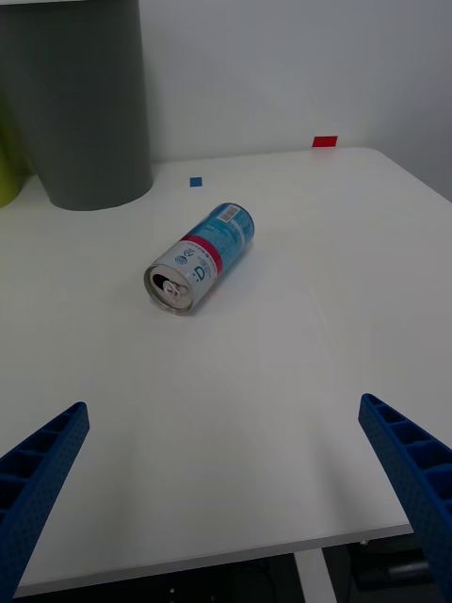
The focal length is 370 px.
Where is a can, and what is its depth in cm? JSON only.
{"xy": [184, 275], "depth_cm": 30.8}
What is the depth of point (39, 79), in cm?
40.1
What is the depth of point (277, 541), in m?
0.19
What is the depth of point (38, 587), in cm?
18.5
